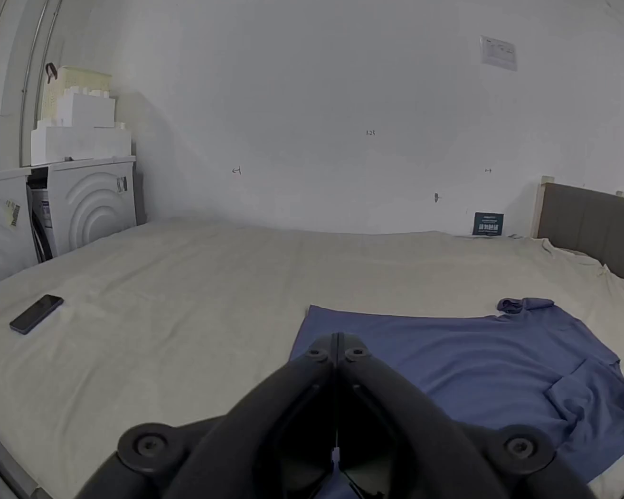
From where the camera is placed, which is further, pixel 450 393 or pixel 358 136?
pixel 358 136

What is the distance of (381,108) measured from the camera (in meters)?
1.09

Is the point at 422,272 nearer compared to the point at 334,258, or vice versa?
the point at 422,272

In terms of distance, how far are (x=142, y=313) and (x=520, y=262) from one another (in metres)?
1.14

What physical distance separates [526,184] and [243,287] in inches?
56.29

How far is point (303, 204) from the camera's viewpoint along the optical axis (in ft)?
4.23

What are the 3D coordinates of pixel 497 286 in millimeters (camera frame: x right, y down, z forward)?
(521, 120, 643)

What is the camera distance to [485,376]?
0.36 m

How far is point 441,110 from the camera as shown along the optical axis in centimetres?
105.2

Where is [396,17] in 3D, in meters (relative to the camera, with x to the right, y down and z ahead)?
(0.388, -1.115, 0.921)

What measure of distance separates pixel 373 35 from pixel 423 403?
1415 millimetres

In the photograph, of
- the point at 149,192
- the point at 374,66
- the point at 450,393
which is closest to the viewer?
the point at 450,393

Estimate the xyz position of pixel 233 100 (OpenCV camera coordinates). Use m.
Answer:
(-0.406, -0.727, 1.172)

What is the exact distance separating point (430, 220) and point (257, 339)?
105.5 centimetres

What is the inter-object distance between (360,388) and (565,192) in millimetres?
1375

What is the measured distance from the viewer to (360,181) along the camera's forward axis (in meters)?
1.22

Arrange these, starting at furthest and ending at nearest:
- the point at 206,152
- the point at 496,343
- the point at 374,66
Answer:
the point at 206,152 → the point at 374,66 → the point at 496,343

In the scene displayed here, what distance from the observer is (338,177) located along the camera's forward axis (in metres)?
1.23

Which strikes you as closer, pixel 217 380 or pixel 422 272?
pixel 217 380

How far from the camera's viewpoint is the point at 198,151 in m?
1.28

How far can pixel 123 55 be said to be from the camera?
113.7 centimetres

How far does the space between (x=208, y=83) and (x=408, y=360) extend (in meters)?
1.46

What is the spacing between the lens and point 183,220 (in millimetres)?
1302
